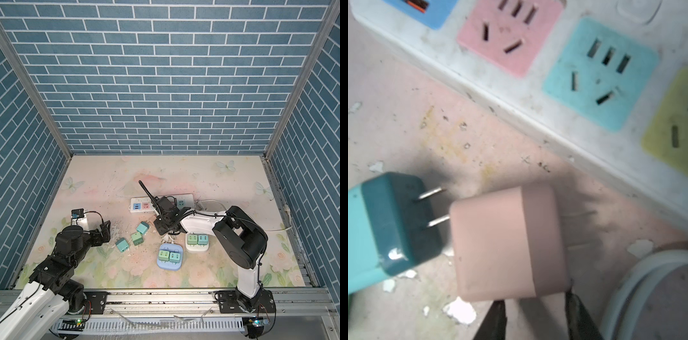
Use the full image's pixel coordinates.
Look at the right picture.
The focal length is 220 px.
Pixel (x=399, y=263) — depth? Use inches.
3.6 in.
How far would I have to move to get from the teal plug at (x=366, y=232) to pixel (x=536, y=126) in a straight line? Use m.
0.083 m.
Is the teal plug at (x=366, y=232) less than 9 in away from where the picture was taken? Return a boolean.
True
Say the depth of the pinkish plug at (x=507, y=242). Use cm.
8.5 cm.
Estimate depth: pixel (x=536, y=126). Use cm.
8.8 cm.
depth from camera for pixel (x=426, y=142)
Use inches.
4.9 in.
